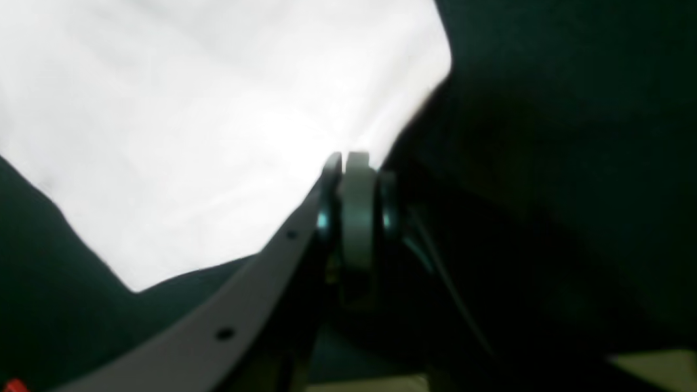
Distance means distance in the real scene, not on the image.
How far is the spot at pixel (143,183) to the spot at pixel (413,12)? -> Approximately 6.2 in
How far is the spot at pixel (65,334) to the spot at pixel (447,19)? -> Approximately 12.1 in
How far is the spot at pixel (88,340) to the spot at pixel (218,44)? -> Approximately 8.7 in
